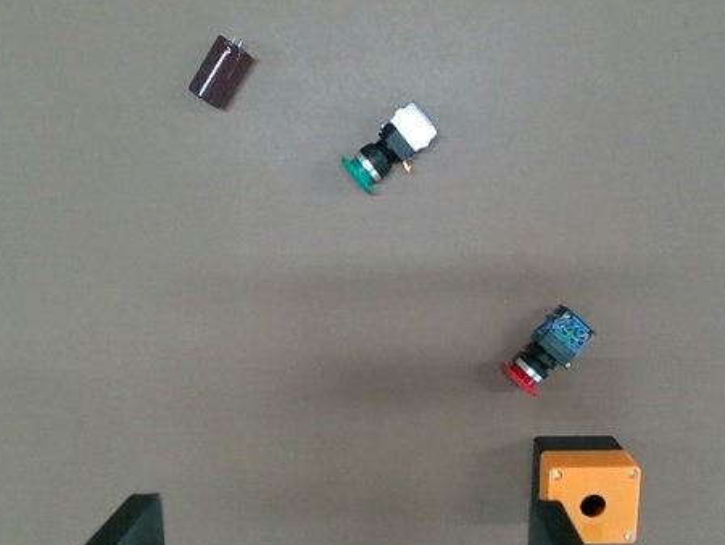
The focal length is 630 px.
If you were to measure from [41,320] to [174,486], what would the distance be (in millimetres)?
197

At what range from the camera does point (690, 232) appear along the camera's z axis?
1.734ft

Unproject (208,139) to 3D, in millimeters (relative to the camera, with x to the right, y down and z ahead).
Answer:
(-131, -113, 541)

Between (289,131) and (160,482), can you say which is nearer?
(289,131)

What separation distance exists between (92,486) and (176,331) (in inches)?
7.06

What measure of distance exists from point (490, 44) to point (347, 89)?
124mm

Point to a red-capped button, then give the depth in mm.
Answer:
(550, 347), 526 mm

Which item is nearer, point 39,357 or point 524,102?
point 524,102

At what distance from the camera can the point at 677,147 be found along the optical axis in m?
0.517

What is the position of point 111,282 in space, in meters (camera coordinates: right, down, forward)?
(-0.224, 0.009, 0.568)

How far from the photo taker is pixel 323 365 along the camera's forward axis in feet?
1.865

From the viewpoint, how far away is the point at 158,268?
563mm

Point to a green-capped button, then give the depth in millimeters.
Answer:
(389,153), 512 millimeters

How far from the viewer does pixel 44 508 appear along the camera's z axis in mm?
610

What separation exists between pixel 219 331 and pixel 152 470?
0.154 meters

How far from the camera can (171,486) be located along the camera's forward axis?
1.963ft

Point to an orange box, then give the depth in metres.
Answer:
(608, 482), 0.509 metres

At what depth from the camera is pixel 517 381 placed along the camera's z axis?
53.8 centimetres

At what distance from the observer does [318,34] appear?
0.521 meters
